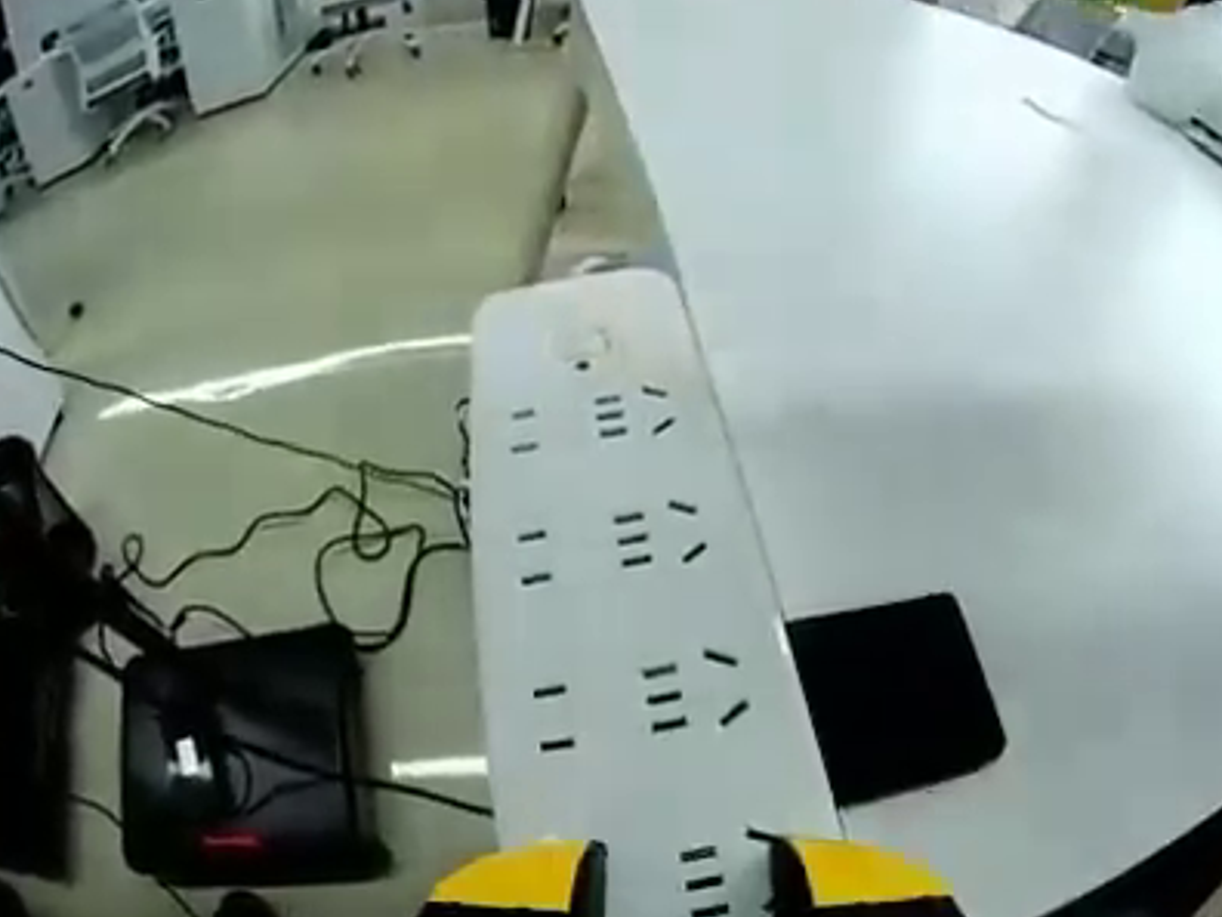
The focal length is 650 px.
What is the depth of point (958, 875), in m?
0.134
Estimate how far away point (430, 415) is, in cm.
116.1
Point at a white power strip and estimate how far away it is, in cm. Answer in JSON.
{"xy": [643, 705], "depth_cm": 14.0}
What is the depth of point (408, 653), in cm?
92.5
